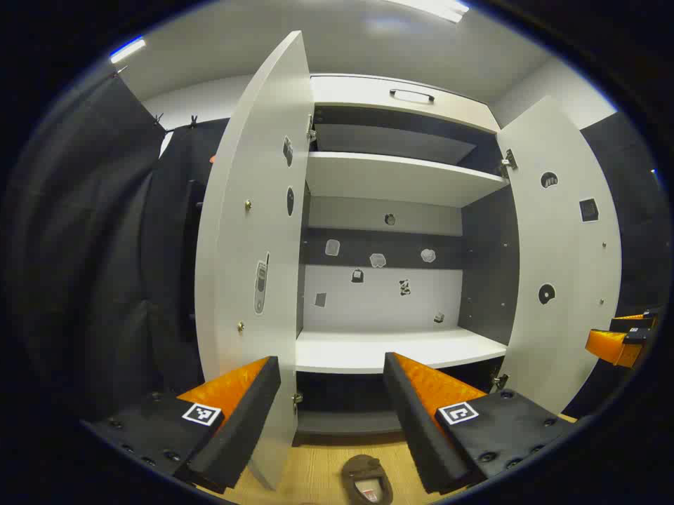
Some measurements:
- Who's closer to the camera, the point at column 333, row 99 or the point at column 153, row 186?
= point at column 333, row 99
- How far from the camera would you say the point at column 397, row 190 is, in centimetres? Digits only.
= 60.7
- Distance from the point at column 397, row 190 to the point at column 439, row 102, in centimetres? Digits only.
= 33.2
- Estimate the distance between the camera and the point at column 490, row 128. Measure in centimetres. Digits only.
= 42.9
- Work out how far the point at column 439, row 102 is from the camera's viewpoint. Measure in centimetres. Digits only.
= 42.9
- How far off is the point at column 320, row 408 from the point at column 153, row 186, in centimetres? Digits only.
= 111.8
- Tell me how far into the scene the point at column 413, row 355 sits, measured from the camera. Measure in centimetres. Digits only.
= 40.6
- Tell me the distance from the viewpoint to the point at column 320, row 408. Measure in centimetres. Digits only.
= 41.2
